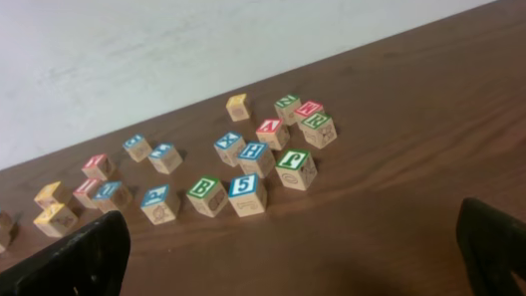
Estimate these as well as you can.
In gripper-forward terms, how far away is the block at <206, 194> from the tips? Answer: Approximately 21 cm.
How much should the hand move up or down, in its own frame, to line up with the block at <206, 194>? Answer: Move 15 cm down.
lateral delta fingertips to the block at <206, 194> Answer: From here, 8 cm to the left.
